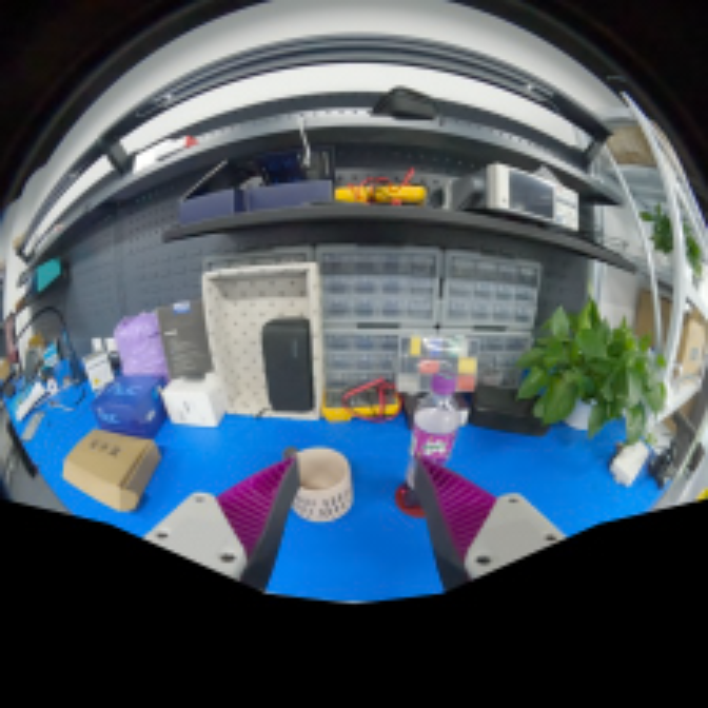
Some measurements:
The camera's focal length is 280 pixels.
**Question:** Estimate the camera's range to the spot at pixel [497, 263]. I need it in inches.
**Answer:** Roughly 22.4 in.

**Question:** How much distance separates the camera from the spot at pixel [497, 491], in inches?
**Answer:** 16.0 in or so.

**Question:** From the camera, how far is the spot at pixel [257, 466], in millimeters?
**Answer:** 480 mm or so.

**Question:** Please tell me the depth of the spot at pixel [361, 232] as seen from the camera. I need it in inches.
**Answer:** Maybe 28.0 in.

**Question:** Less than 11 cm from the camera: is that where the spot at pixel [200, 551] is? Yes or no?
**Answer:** Yes.

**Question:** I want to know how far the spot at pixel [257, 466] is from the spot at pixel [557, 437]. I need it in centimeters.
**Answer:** Straight line: 67.9 cm.

